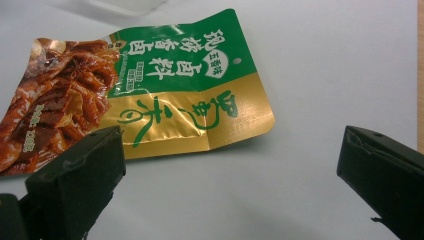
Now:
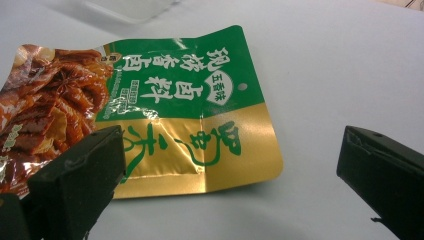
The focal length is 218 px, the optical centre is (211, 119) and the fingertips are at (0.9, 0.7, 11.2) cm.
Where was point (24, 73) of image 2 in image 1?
[40, 63]
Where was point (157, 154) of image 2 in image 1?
[164, 122]
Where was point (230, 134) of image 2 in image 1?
[227, 101]
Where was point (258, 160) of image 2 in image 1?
[253, 120]
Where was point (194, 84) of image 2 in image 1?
[194, 62]
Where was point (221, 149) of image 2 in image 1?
[220, 114]
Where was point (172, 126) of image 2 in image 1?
[175, 98]
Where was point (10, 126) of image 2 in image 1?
[34, 107]
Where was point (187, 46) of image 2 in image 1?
[185, 31]
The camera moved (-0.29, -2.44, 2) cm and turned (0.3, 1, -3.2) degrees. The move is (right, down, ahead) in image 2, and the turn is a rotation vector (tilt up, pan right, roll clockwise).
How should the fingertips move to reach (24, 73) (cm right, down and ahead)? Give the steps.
In image 1: (40, 63)
Lens distortion: small
With the camera's turn undone = (40, 63) rotated by (-0.3, -1, 3.2) degrees = (37, 54)
Shift in y = 54 - 73 = -19 px
Pixels from centre = 54 - 119 = -65 px
Depth = (focal length * move down - pixels from centre * move ahead) / shift = (218 * (-2.44) - (-65) * 2) / (-19) = (-531.92 - (-130)) / (-19) = -401.92 / (-19) = 21.2 cm
Right of the camera ~ -18.4 cm
Down from the camera ~ -4.6 cm
Offset = (right, down, depth) - fingertips = (-18.4, -4.6, 21.2) - (0.9, 0.7, 11.2) = (-19.3, -5.3, 10.0) cm
Would closing now pinch that exact spot? no
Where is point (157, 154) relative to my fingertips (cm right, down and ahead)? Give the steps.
In image 1: (164, 122)
Lens distortion: small
With the camera's turn undone = (164, 122) rotated by (-0.3, -1, 3.2) degrees = (160, 120)
Shift in y = 120 - 154 = -34 px
Pixels from centre = 120 - 119 = 1 px
Depth = (focal length * move down - pixels from centre * move ahead) / shift = (218 * (-2.44) - 1 * 2) / (-34) = (-531.92 - 2) / (-34) = -533.92 / (-34) = 15.7 cm
Right of the camera = (x - centre x) * depth / focal length = (157 - 211) * 15.7 / 218 = -3.9 cm
Down from the camera = (y - centre y) * depth / focal length = (154 - 119) * 15.7 / 218 = 2.5 cm
Offset = (right, down, depth) - fingertips = (-3.9, 2.5, 15.7) - (0.9, 0.7, 11.2) = (-4.8, 1.8, 4.5) cm
Would closing now pinch that exact spot? no
